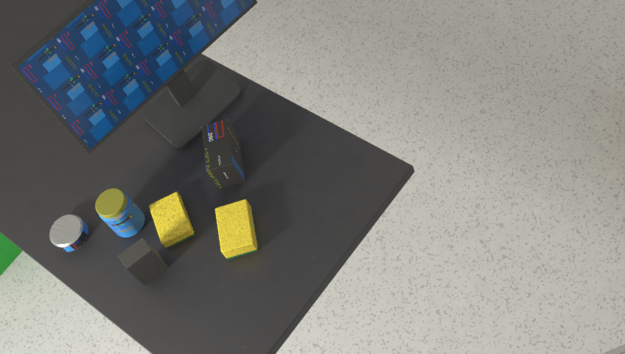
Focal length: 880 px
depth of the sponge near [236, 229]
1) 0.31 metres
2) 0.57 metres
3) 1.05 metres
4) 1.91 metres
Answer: 4) 1.91 metres
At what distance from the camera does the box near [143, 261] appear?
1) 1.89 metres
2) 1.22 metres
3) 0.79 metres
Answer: 1) 1.89 metres
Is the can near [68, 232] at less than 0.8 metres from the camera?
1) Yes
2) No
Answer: 2) No
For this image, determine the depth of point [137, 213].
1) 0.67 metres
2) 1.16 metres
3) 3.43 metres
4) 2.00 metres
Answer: 4) 2.00 metres
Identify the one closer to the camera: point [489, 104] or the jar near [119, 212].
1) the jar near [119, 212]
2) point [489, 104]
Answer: 1) the jar near [119, 212]
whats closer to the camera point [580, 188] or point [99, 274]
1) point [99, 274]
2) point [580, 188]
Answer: 1) point [99, 274]
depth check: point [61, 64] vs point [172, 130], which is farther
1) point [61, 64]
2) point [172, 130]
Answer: 2) point [172, 130]
